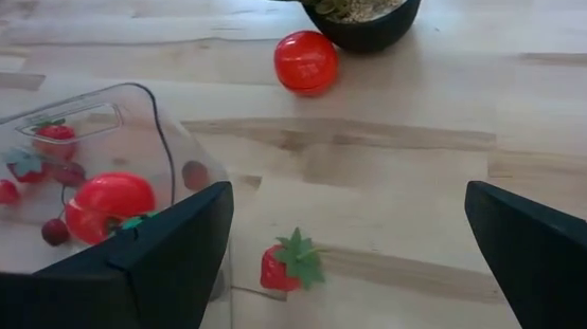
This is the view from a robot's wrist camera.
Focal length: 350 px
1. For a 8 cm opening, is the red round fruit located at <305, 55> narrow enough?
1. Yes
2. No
1.
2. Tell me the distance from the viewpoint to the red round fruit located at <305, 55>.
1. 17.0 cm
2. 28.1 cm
2.
